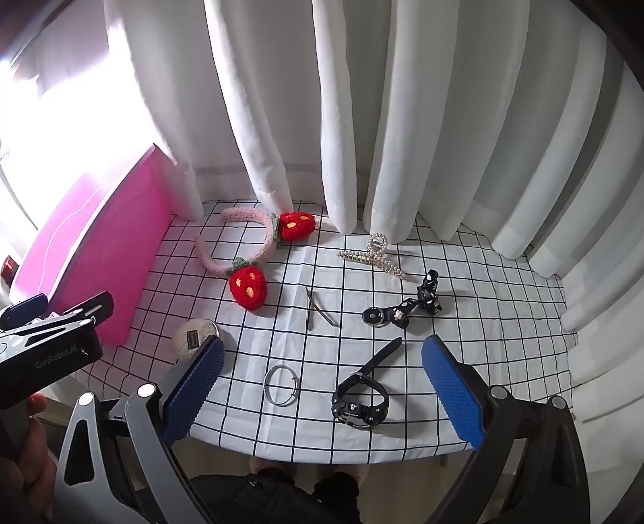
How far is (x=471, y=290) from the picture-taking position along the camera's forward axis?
37.7 cm

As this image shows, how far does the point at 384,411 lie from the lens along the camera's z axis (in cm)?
24.1

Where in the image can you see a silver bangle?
[282,385]

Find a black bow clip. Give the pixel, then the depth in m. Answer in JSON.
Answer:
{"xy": [407, 308], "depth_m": 0.329}

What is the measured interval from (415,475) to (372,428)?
32.67 inches

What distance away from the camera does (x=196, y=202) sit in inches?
17.34

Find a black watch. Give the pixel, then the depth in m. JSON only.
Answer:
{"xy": [360, 397], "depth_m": 0.289}

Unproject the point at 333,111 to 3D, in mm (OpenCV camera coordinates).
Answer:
(12, -198, 254)

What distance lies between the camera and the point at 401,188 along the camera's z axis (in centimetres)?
33.3

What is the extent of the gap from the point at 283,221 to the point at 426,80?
1.007 ft

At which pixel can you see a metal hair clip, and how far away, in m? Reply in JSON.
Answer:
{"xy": [314, 306], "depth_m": 0.361}

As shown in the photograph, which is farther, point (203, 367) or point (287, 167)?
point (287, 167)

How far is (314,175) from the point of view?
44.1cm

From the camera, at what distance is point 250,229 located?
1.470ft

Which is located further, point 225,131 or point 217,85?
point 225,131

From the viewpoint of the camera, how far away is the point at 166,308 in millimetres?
353

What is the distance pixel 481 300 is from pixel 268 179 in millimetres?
417

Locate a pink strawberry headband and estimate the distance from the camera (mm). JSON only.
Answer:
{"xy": [258, 250], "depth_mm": 381}

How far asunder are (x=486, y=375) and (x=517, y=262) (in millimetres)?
275

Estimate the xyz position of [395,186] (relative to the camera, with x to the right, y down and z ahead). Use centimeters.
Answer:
(10.4, -12.6, 33.2)

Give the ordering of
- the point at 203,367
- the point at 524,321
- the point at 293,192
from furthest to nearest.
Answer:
the point at 293,192
the point at 524,321
the point at 203,367

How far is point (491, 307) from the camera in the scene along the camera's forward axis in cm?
35.6
